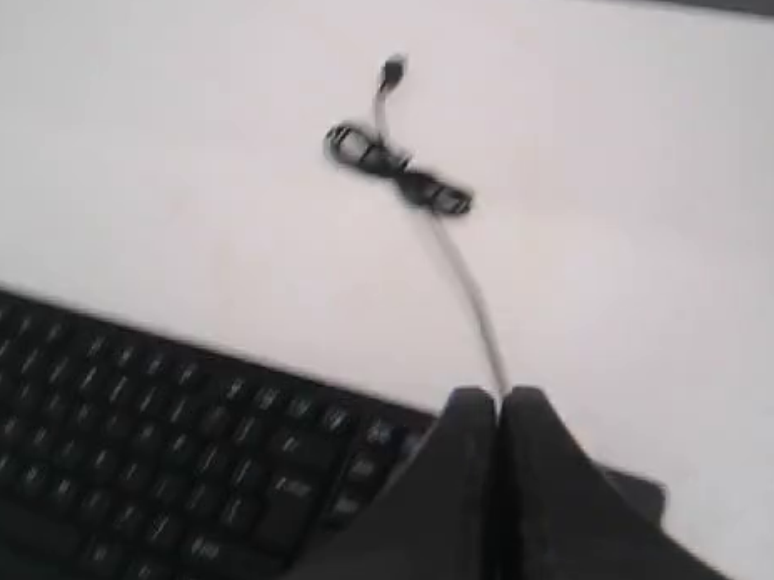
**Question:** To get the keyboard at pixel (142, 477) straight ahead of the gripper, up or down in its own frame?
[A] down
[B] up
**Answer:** A

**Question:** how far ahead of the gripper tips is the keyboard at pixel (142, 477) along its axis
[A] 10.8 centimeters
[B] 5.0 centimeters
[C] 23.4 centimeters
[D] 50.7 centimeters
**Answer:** C

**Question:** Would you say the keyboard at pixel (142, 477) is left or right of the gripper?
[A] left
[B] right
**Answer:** A

